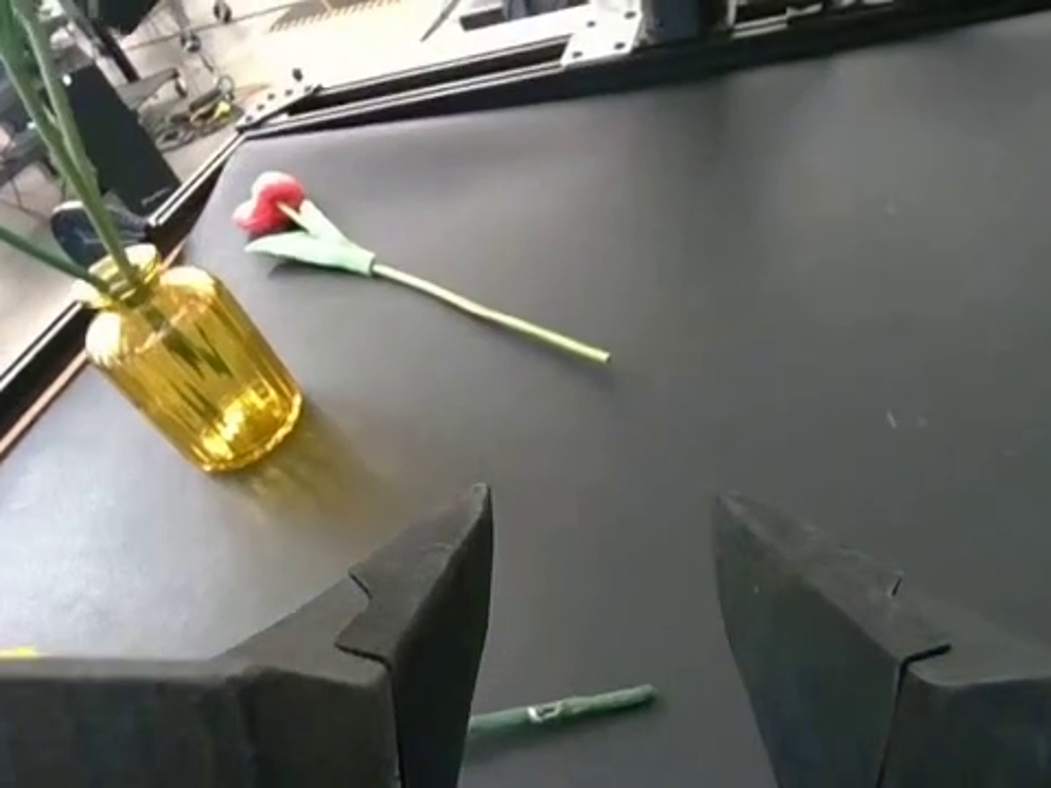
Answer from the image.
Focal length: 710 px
Which 3D move takes the stem @ (587, 351) to the red tulip @ (261, 217), stated as camera left/right, up/down and forward/back distances? Left 206mm; up 100mm; forward 162mm
Is the yellow vase @ (178, 349) narrow enough for a parallel gripper with a 30mm stroke? Return a boolean. False
The yellow vase @ (178, 349) is where the red tulip @ (261, 217) needs to go. Does it have to move closer to the camera or farther from the camera? Closer
